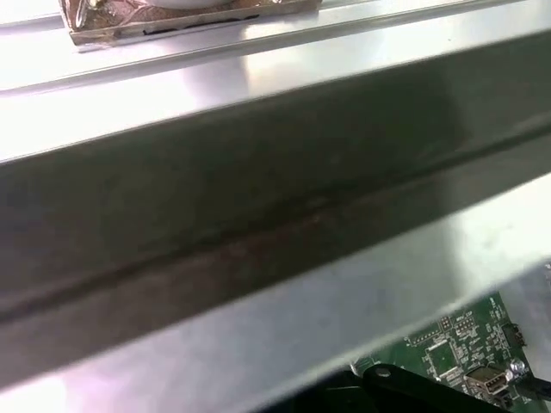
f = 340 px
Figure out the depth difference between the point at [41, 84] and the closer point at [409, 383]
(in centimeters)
5.8

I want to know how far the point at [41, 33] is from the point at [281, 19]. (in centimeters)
14.3

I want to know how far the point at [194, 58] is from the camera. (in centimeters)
20.9

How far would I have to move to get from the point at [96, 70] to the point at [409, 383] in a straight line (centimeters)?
22.3

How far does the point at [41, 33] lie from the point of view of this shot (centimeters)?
19.2

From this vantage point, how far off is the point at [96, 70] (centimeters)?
19.5

